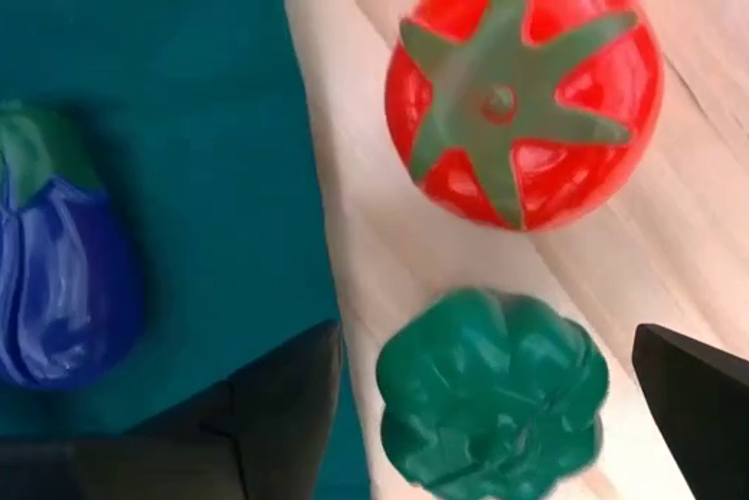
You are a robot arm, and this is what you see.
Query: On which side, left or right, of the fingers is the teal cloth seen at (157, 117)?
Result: Pretty sure it's left.
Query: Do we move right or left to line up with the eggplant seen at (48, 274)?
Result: I'd say left.
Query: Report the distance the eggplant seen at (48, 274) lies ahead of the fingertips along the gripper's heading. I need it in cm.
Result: Around 1.5 cm to go.
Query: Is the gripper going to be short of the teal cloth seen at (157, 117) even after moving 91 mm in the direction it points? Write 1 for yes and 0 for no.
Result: 0
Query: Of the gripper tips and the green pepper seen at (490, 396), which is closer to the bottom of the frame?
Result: The green pepper seen at (490, 396) is nearer the bottom of the frame than the gripper tips.
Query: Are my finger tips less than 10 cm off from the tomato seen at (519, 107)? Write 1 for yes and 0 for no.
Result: 1
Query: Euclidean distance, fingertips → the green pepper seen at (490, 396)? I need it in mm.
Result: approx 20 mm
